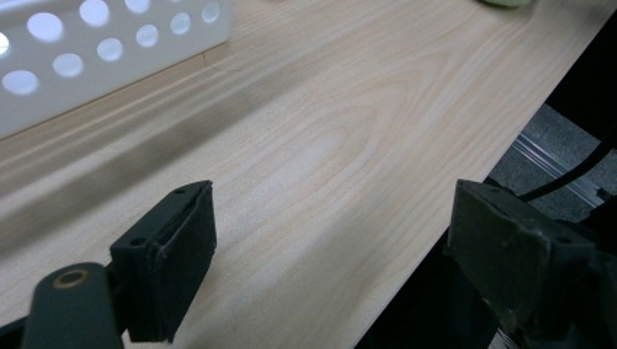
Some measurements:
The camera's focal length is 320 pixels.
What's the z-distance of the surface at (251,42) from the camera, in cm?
16.5 cm
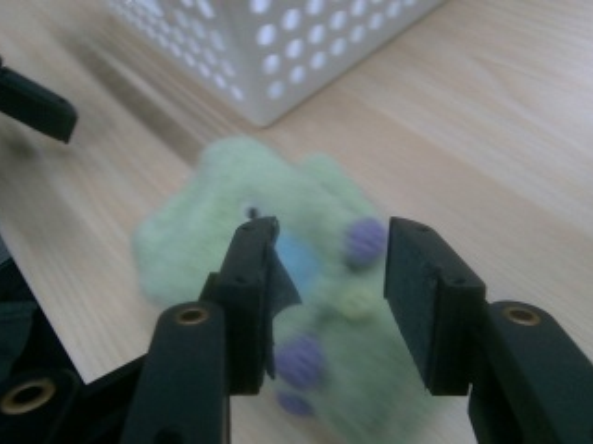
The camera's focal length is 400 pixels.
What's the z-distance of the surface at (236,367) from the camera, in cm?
7.0 cm
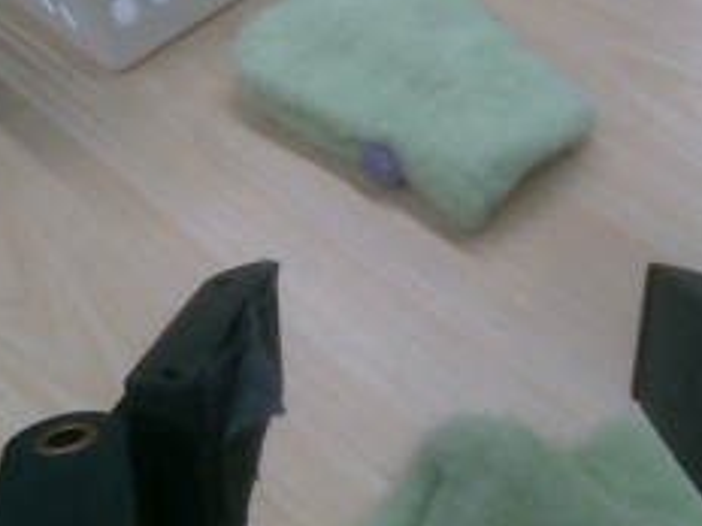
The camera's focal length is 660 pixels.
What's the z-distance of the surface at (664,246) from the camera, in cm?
17.8 cm
